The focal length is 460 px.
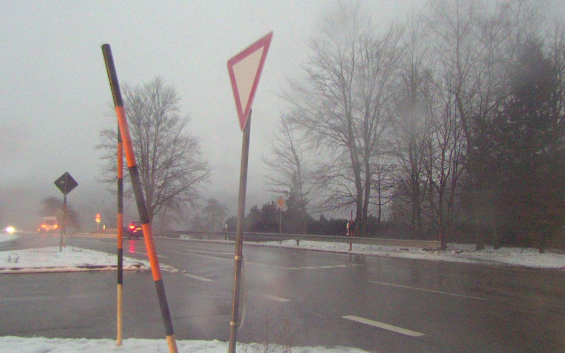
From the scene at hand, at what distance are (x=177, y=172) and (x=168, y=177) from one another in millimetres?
3793

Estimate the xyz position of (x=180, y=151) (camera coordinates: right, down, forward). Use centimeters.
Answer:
(-1008, -236, 4554)

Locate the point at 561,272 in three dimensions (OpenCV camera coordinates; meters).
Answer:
(8.15, 2.73, 13.96)

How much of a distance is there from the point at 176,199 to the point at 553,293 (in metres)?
44.8

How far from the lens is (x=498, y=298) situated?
9178 millimetres

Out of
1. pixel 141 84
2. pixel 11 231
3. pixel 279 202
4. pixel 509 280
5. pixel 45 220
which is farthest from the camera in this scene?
pixel 45 220

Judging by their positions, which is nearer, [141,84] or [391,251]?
[141,84]

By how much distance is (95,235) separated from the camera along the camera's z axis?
200 feet

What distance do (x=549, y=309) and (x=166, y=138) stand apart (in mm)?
40547

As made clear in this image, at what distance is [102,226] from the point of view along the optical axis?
61.5 meters

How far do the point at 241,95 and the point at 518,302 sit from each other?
7.26 m

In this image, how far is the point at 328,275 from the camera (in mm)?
11845

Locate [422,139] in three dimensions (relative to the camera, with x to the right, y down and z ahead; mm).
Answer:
(7205, -1799, 24851)

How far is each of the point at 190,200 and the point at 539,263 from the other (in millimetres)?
40061

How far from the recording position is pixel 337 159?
32879 millimetres

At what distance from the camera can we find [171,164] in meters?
44.0

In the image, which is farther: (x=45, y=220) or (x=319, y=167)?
(x=45, y=220)

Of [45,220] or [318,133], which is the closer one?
[318,133]

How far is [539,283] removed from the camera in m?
11.2

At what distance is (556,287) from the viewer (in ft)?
35.5

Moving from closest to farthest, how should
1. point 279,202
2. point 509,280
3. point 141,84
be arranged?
1. point 141,84
2. point 509,280
3. point 279,202

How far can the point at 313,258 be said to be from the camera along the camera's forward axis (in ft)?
54.2

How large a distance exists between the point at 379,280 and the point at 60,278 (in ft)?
24.1
